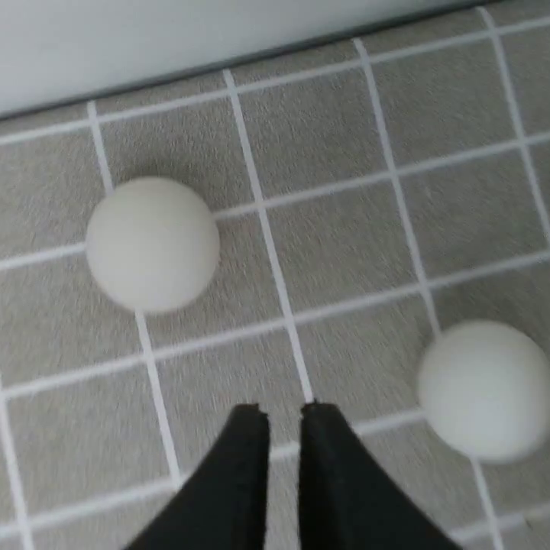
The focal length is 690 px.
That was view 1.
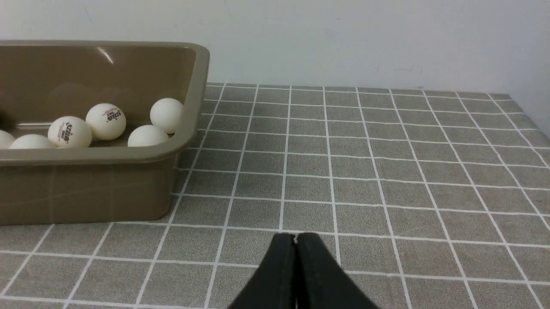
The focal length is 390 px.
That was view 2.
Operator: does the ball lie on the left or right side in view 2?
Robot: Left
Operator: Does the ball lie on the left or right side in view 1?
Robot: Left
